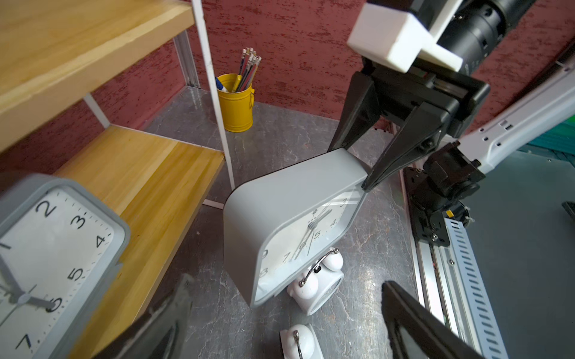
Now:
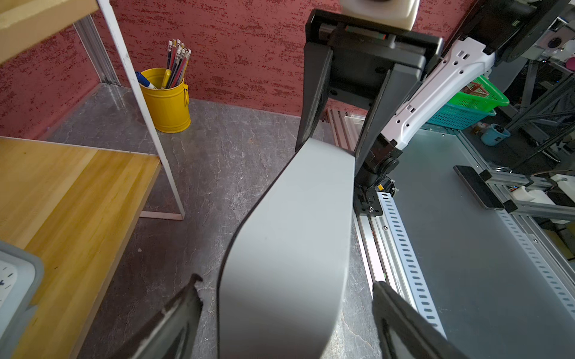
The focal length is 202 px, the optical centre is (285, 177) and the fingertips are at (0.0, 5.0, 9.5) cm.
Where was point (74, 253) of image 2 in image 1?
[152, 226]
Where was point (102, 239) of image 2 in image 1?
[172, 219]
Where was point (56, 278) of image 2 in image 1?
[137, 244]
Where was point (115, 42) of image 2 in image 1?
[202, 51]
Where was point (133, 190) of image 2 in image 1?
[200, 179]
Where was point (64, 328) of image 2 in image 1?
[138, 287]
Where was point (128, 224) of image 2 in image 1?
[193, 209]
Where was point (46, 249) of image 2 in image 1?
[133, 219]
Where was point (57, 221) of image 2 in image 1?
[143, 197]
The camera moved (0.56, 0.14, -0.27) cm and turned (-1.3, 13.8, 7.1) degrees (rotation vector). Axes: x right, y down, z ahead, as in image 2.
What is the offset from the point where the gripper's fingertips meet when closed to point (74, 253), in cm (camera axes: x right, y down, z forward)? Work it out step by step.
Match in image 1: (152, 226)
Lens distortion: small
With the camera's turn undone = (152, 226) rotated by (1.3, -13.8, -7.1) degrees = (78, 254)
Parallax in x = 78 - 74 = 4 px, too small to triangulate
Depth by eye: about 19.6 cm
Right of the camera: about -20.5 cm
Down from the camera: about 6.9 cm
Offset = (right, down, depth) - fingertips = (-20.5, 6.9, 19.6) - (0.0, 5.0, 9.5) = (-20.5, 1.9, 10.1) cm
Would the fingertips close on that exact spot? no
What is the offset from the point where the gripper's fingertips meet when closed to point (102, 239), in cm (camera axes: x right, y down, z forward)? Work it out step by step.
Match in image 1: (172, 219)
Lens distortion: small
With the camera's turn undone = (172, 219) rotated by (1.3, -13.8, -7.1) degrees = (105, 241)
Parallax in x = 105 - 102 = 3 px, too small to triangulate
Depth by eye: about 20.8 cm
Right of the camera: about -18.9 cm
Down from the camera: about 6.0 cm
Offset = (right, down, depth) - fingertips = (-18.9, 6.0, 20.8) - (0.0, 5.0, 9.5) = (-18.9, 1.0, 11.3) cm
Would the fingertips close on that exact spot? no
